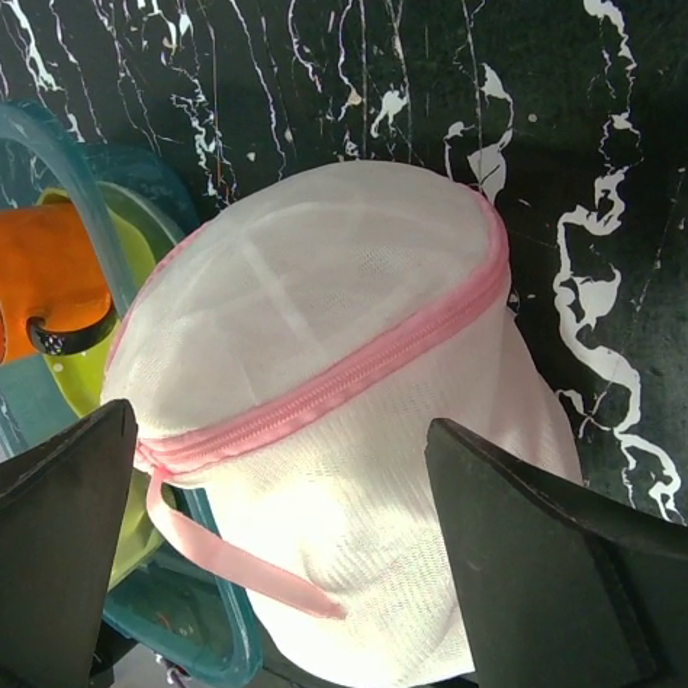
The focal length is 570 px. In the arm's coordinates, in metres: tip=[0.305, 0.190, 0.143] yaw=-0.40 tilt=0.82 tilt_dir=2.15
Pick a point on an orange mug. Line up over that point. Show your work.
Orange mug: pixel (22, 289)
Spot straight below the gripper: (274, 428)
Error right in the image ≈ -0.213 m
Error up in the image ≈ -0.017 m (measured in the arm's xy plane; from this camera angle, the point appears above the landing spot)
Image right, in the arm's axes = (cos(yaw), sin(yaw)) = (cos(-0.40), sin(-0.40)) = (0.921, -0.389)
Image up, in the arm's axes = (-sin(yaw), cos(yaw)) = (0.389, 0.921)
Move = error right × image right + error up × image up = -0.213 × (0.921, -0.389) + (-0.017) × (0.389, 0.921) = (-0.203, 0.067) m
New position = tip + move = (0.305, 0.190) + (-0.203, 0.067) = (0.102, 0.257) m
Distance to move = √((-0.203)² + 0.067²) = 0.214 m
Lined up before the move (within 0.02 m)? 0.214 ≥ 0.02, so no
